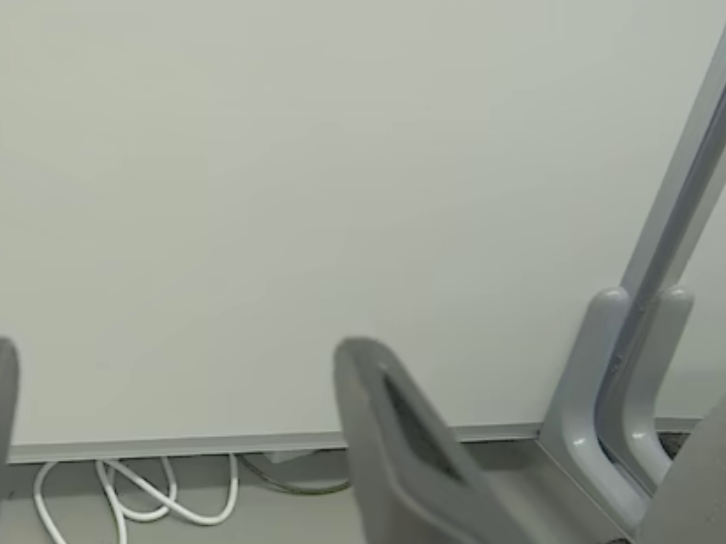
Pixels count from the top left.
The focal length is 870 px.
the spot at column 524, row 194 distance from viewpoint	78.6 centimetres
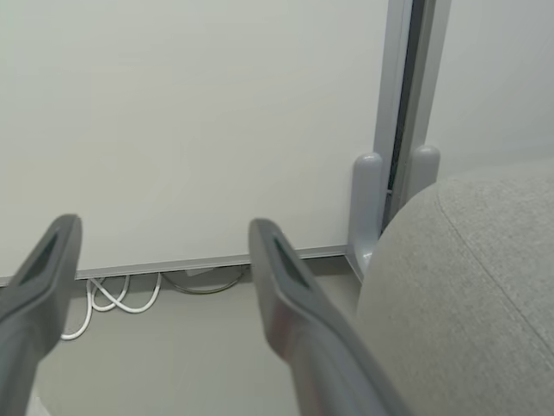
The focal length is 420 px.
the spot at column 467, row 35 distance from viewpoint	58.8 centimetres
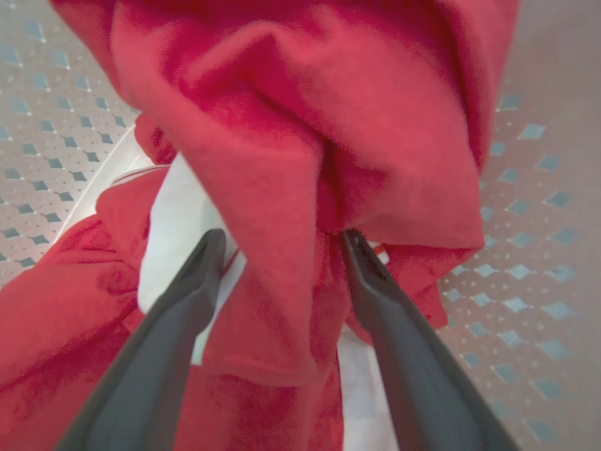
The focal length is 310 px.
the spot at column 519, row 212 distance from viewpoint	10.8 centimetres
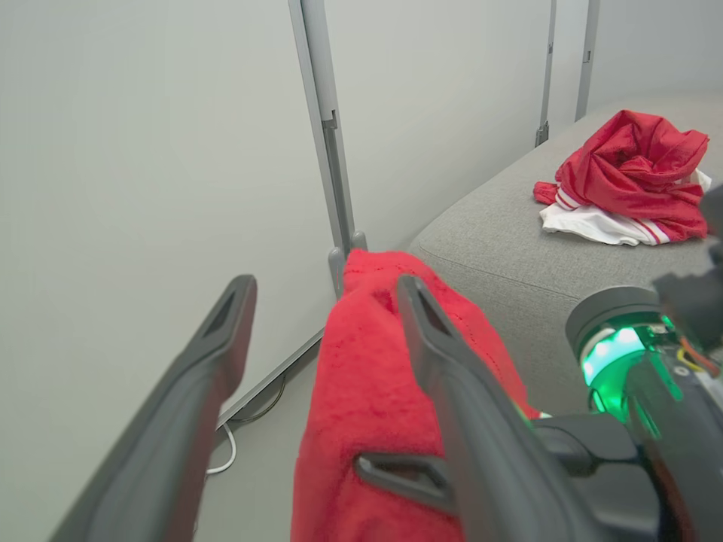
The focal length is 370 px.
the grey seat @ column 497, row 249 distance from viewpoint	48.3 centimetres
